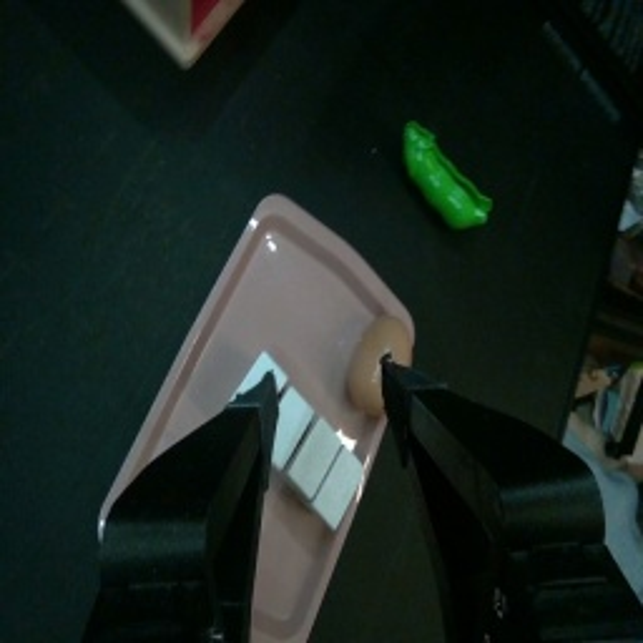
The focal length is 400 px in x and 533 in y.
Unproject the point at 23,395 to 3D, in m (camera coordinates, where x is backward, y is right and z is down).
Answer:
(-0.238, -0.183, 0.033)

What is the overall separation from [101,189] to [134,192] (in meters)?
0.021

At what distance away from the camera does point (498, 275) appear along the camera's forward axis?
1.189ft

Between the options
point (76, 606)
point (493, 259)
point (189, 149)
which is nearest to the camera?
point (76, 606)

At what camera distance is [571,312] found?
0.383 m

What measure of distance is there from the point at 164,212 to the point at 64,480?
0.145 metres

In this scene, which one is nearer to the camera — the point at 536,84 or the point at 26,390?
the point at 26,390

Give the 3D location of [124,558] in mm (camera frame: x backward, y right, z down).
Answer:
(-69, -35, 31)

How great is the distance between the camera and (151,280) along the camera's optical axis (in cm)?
27.0

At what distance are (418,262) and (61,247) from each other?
0.873ft

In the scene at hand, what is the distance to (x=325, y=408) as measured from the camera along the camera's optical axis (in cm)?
29.4

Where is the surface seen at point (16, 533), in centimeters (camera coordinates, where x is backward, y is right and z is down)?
(-22.7, -17.9, 9.2)

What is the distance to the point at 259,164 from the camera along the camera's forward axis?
1.003ft

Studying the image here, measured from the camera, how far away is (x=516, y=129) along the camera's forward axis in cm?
39.4

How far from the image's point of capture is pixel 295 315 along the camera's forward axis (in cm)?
29.8

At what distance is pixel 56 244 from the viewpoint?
25.5 cm

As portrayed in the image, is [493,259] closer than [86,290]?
No

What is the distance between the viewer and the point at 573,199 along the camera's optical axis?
40.5cm

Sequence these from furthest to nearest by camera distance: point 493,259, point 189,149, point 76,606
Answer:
1. point 493,259
2. point 189,149
3. point 76,606

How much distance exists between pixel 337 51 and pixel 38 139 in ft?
0.770

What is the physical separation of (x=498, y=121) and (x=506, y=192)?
0.056 meters

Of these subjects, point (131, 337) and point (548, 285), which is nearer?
point (131, 337)

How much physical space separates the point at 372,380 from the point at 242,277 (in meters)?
0.110
